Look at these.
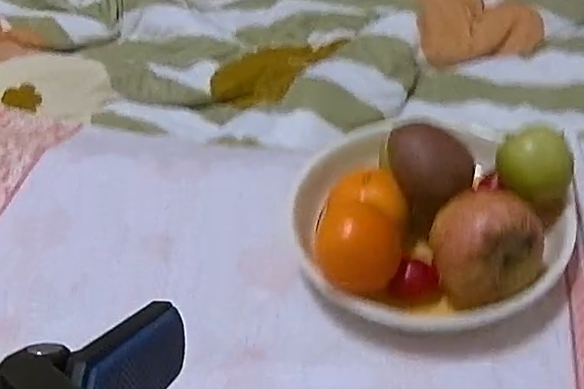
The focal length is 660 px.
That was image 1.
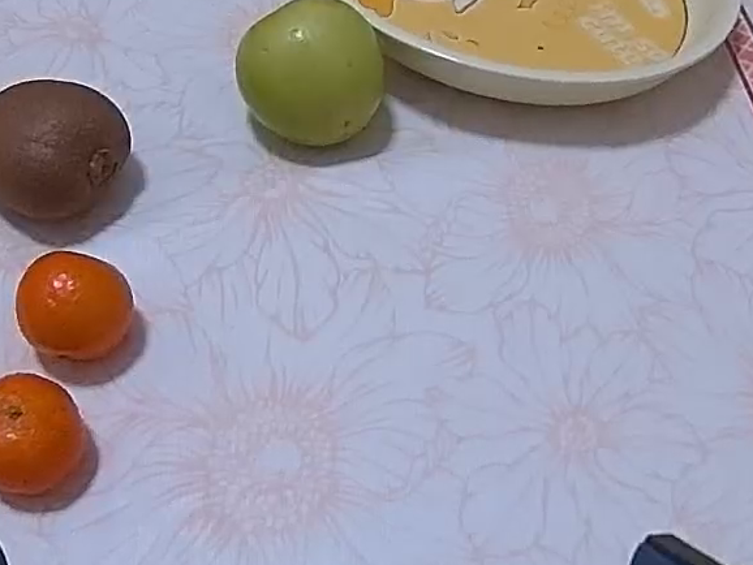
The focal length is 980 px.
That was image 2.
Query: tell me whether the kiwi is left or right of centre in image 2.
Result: left
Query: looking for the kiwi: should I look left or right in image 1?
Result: right
